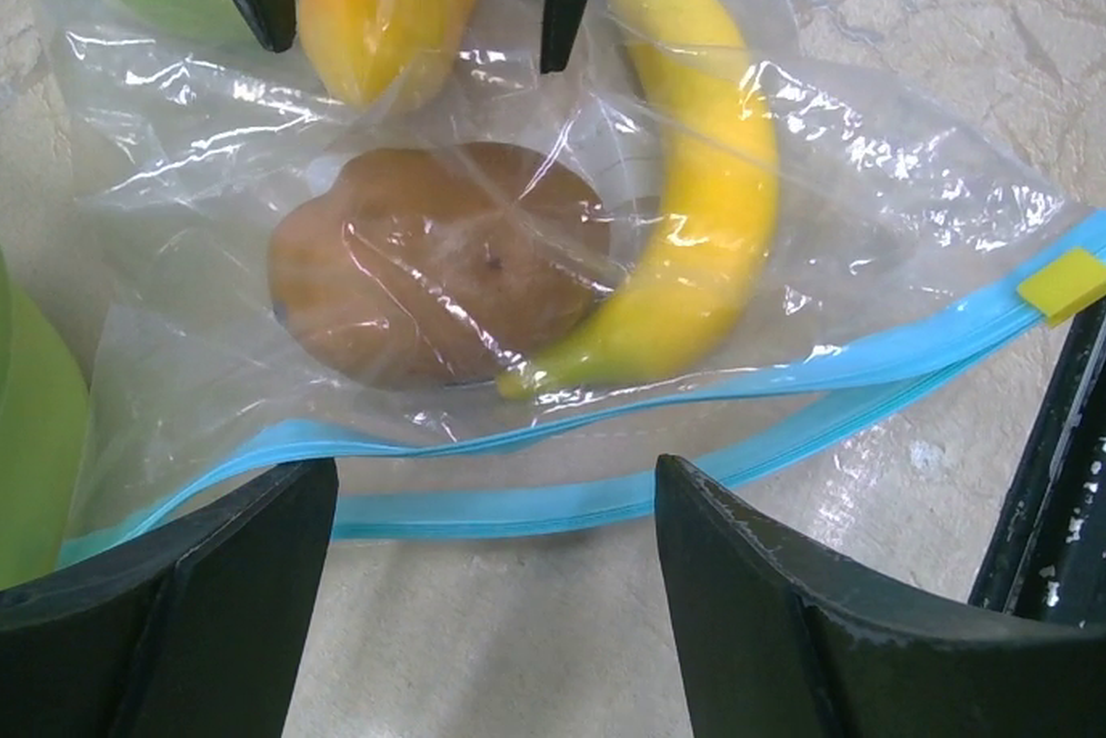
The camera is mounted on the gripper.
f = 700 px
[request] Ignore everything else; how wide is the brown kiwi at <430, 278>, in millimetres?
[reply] The brown kiwi at <430, 278>: about 61 millimetres.
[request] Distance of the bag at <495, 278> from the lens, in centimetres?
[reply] The depth is 17.8 centimetres.
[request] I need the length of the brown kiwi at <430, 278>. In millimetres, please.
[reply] It measures roughly 87 millimetres.
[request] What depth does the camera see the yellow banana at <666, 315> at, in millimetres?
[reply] Close to 192 millimetres.
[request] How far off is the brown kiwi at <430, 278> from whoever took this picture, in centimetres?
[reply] Approximately 17.5 centimetres.
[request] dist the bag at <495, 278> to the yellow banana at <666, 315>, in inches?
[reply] About 1.9 inches apart.
